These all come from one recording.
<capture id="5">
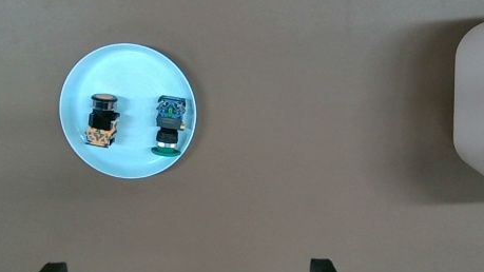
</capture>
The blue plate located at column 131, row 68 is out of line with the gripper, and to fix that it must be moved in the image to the right.
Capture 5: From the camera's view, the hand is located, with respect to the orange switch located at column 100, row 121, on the right.
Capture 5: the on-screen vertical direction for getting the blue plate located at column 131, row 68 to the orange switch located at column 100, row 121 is down
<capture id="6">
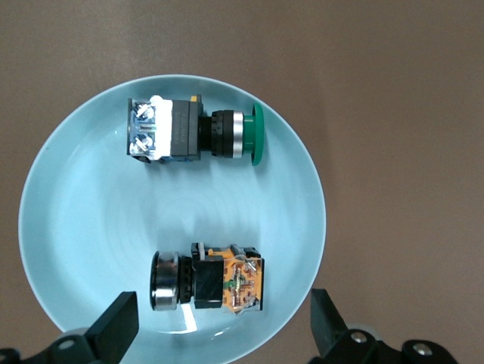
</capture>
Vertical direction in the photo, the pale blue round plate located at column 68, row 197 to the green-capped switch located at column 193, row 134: up.
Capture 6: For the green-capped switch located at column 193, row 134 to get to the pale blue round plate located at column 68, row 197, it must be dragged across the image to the left.
